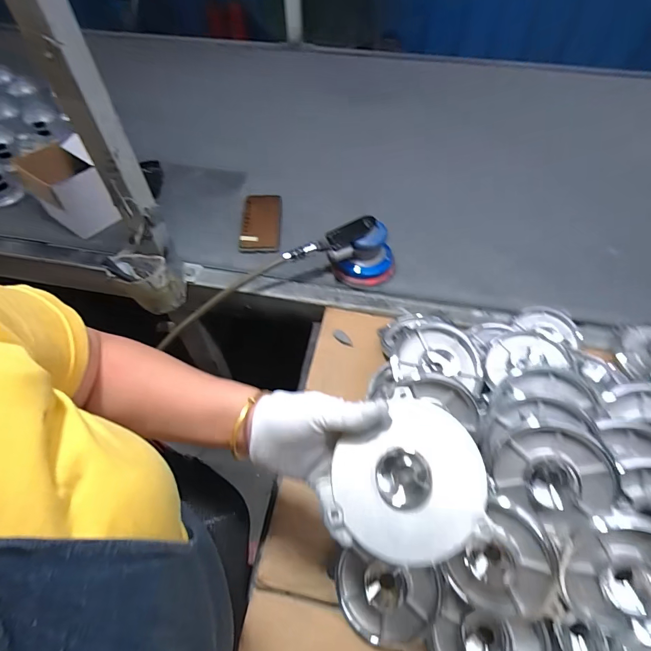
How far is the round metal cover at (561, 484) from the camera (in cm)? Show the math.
Opposite edges: (490, 476), (619, 476)
Real size ≈ 12.4 cm
Size in pixels = 619 − 490 = 129 px
Focal length ≈ 390 px
Depth = focal length × real size ÷ size in pixels = 390 × 12.4 ÷ 129 = 37.5 cm
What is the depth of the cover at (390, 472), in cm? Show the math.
Opposite edges: (315, 486), (487, 486)
Real size ≈ 12.7 cm
Size in pixels = 487 − 315 = 172 px
Depth = focal length × real size ÷ size in pixels = 390 × 12.7 ÷ 172 = 28.8 cm
